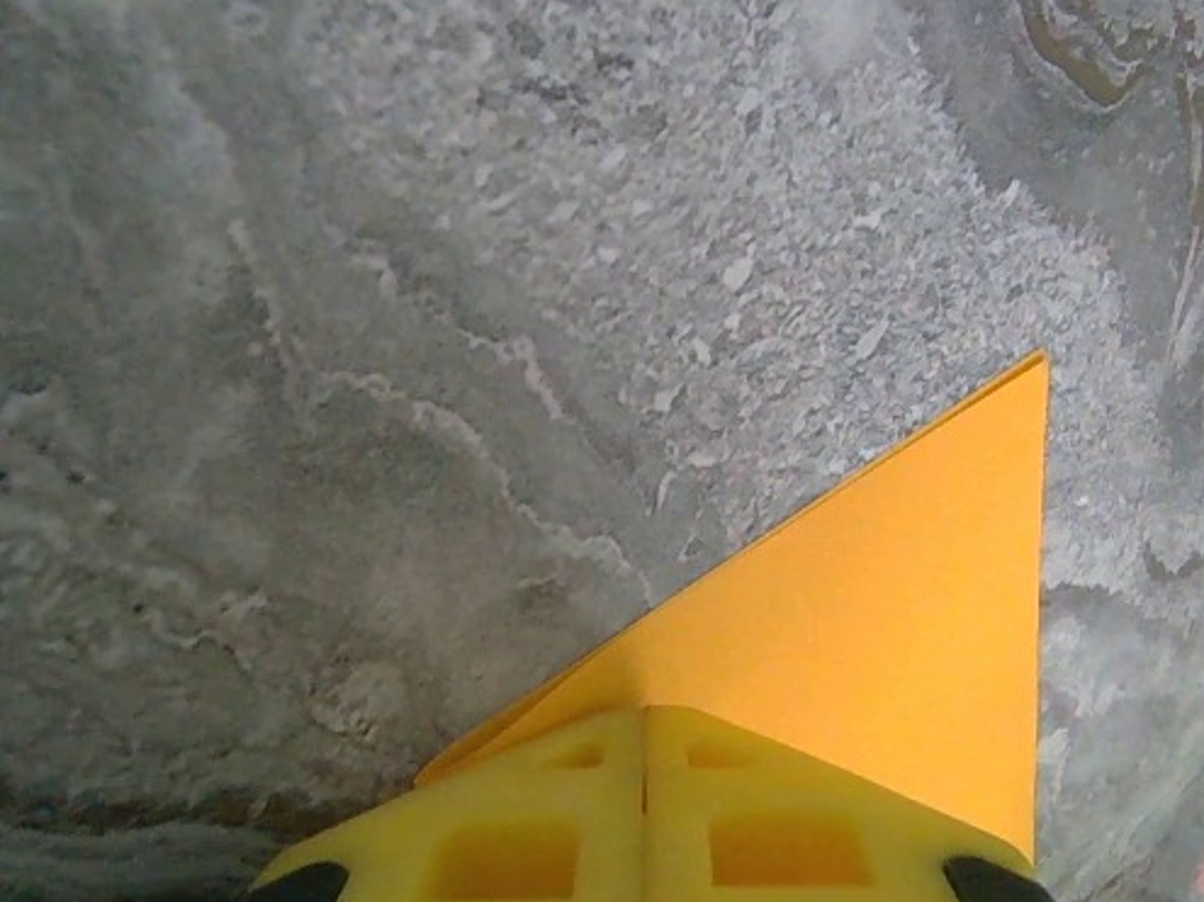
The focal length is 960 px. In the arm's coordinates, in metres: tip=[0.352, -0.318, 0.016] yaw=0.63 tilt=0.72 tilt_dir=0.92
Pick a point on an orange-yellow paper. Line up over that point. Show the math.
Orange-yellow paper: at (867, 638)
Spot straight below the gripper: (627, 755)
Error right in the picture ~ 0.039 m
Error up in the picture ~ -0.001 m
Picture right, in the arm's axes = (cos(yaw), sin(yaw)) = (cos(0.63), sin(0.63)) = (0.808, 0.589)
Picture up, in the arm's axes = (-sin(yaw), cos(yaw)) = (-0.589, 0.808)
Move = error right * picture right + error up * picture up = 0.039 * (0.808, 0.589) + (-0.001) * (-0.589, 0.808) = (0.032, 0.022) m
Target = tip + move = (0.352, -0.318) + (0.032, 0.022) = (0.384, -0.296) m
Length of the move = sqrt(0.032**2 + 0.022**2) = 0.039 m
Lined up before moving (within 0.02 m)? 0.039 >= 0.02, so no
